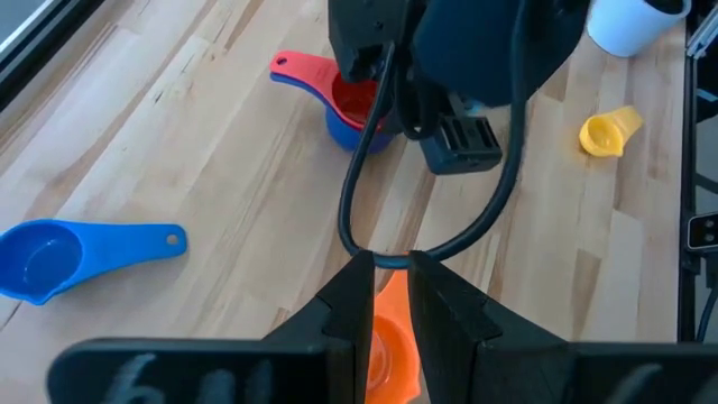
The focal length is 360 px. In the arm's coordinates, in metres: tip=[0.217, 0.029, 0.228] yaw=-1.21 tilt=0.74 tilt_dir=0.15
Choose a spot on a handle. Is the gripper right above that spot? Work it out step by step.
Handle: at (120, 246)
Where the gripper would land: (324, 321)
Error right in the picture ≈ -0.172 m
Error up in the picture ≈ 0.054 m
Picture right, in the arm's axes = (cos(yaw), sin(yaw)) = (cos(-1.21), sin(-1.21)) = (0.353, -0.936)
Picture up, in the arm's axes = (-sin(yaw), cos(yaw)) = (0.936, 0.353)
Move = error right * picture right + error up * picture up = -0.172 * (0.353, -0.936) + 0.054 * (0.936, 0.353) = (-0.010, 0.180) m
Goal = tip + move = (0.217, 0.029) + (-0.010, 0.180) = (0.207, 0.209) m
Distance to move = sqrt((-0.010)^2 + 0.180^2) = 0.180 m
Lined up (within 0.02 m)? 0.180 >= 0.02, so no
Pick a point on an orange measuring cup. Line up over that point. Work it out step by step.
Orange measuring cup: at (395, 366)
Where the gripper would land: (324, 321)
Error right in the picture ≈ 0.060 m
Error up in the picture ≈ -0.037 m
Picture right, in the arm's axes = (cos(yaw), sin(yaw)) = (cos(-1.21), sin(-1.21)) = (0.353, -0.936)
Picture up, in the arm's axes = (-sin(yaw), cos(yaw)) = (0.936, 0.353)
Move = error right * picture right + error up * picture up = 0.060 * (0.353, -0.936) + (-0.037) * (0.936, 0.353) = (-0.013, -0.069) m
Goal = tip + move = (0.217, 0.029) + (-0.013, -0.069) = (0.204, -0.040) m
Distance to move = sqrt((-0.013)^2 + (-0.069)^2) = 0.070 m
Lined up before moving (within 0.02 m)? 0.070 >= 0.02, so no
